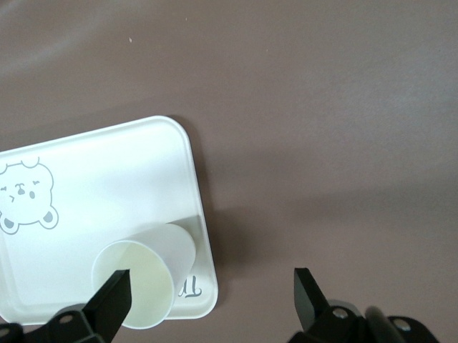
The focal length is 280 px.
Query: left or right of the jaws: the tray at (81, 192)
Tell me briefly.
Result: I'm going with left.
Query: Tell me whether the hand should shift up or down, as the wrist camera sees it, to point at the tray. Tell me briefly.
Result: That's a move up.
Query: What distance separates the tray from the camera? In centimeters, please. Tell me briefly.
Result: The camera is 32.2 centimetres from the tray.
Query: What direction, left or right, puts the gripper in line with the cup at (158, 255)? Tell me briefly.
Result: The answer is left.
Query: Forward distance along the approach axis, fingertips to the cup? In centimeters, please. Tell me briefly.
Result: It's 5.5 centimetres.
